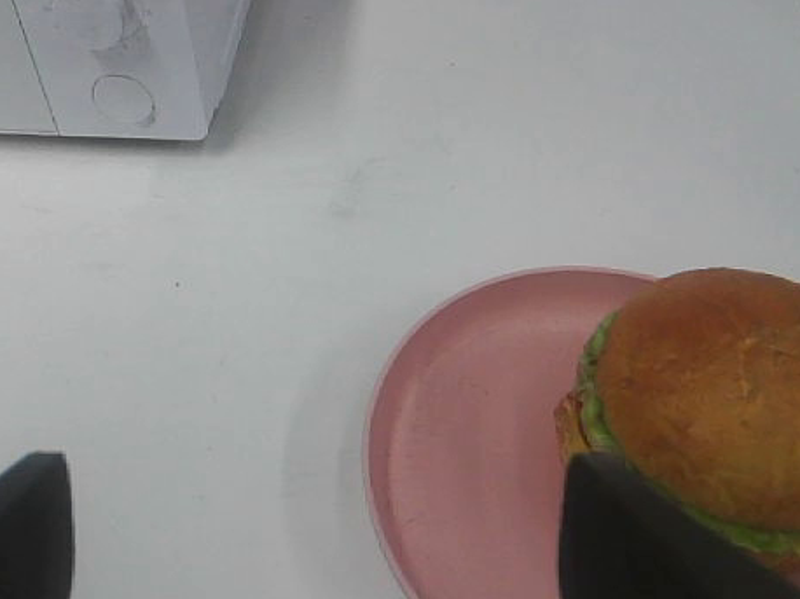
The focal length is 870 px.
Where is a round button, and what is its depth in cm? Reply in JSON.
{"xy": [121, 96], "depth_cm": 50.7}
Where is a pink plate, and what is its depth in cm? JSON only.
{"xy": [463, 468], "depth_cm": 38.5}
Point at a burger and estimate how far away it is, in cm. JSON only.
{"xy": [727, 379], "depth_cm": 28.6}
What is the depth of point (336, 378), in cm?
42.8
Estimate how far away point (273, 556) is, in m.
0.368
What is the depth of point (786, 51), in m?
0.596
